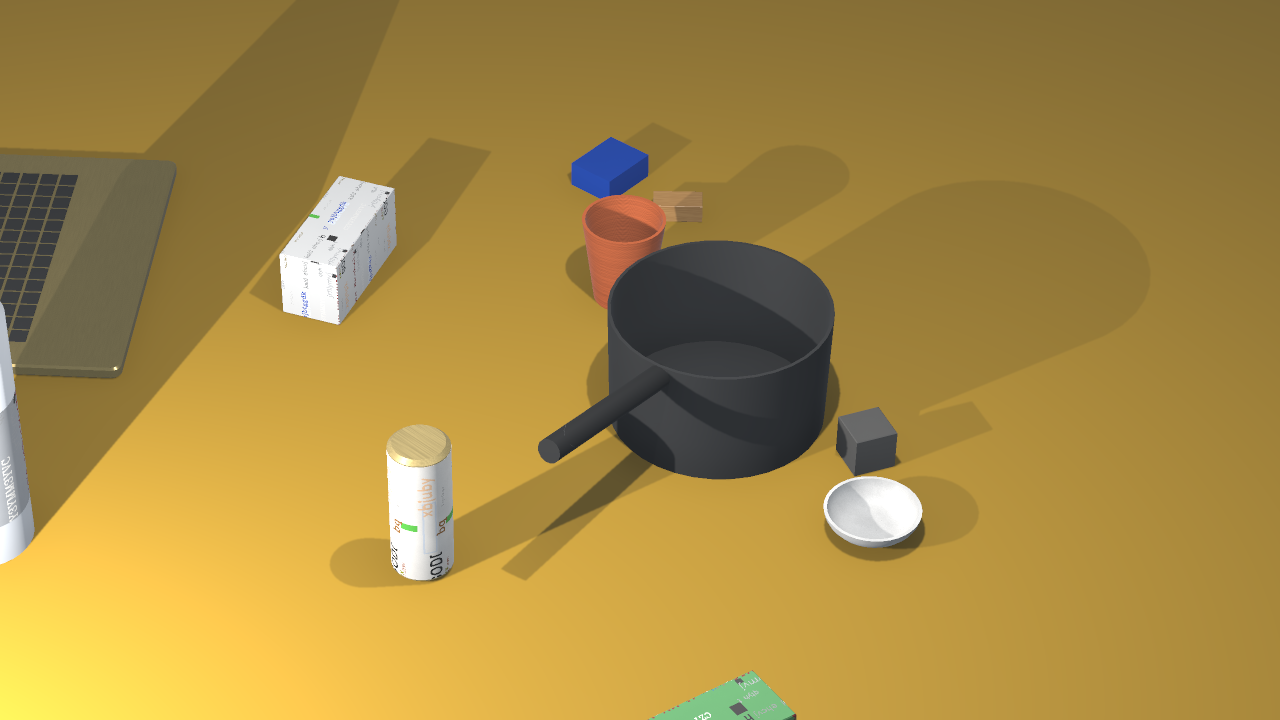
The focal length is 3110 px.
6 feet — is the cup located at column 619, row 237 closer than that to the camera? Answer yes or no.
No

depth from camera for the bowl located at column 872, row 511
8.8 feet

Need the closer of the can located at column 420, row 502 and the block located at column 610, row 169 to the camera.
The can

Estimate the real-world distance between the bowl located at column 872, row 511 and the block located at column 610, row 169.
1.7 feet

